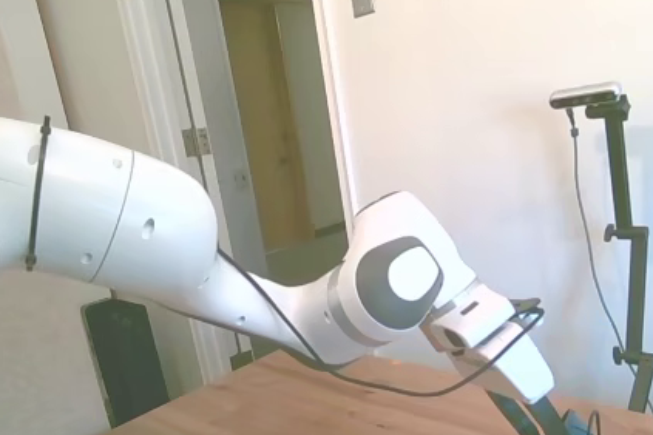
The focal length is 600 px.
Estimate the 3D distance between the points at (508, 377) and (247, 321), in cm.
26.3
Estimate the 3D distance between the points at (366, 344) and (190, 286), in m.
0.189
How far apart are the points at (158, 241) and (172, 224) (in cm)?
1.6
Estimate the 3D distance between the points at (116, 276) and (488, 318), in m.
0.340
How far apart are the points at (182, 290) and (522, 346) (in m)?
0.322
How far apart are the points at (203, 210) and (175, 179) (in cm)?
3.1
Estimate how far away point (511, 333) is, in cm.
59.9
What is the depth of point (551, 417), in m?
0.639
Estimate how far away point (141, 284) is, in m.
0.468
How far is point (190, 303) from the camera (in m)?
0.528
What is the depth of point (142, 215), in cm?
43.8
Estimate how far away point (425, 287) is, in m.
0.588
